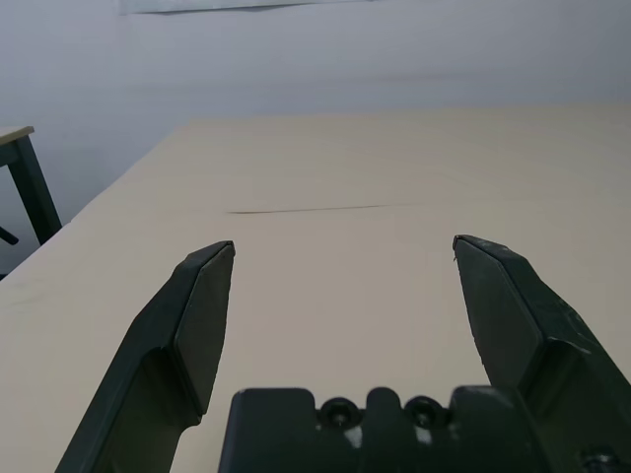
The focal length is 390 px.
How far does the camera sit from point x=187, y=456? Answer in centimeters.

18.6 cm

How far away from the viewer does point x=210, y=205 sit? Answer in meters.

0.468 m

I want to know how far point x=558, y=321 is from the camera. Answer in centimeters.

7.8 cm

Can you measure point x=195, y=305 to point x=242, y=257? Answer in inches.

10.5 in

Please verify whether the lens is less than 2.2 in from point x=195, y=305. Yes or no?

No

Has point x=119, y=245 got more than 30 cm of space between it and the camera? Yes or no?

Yes

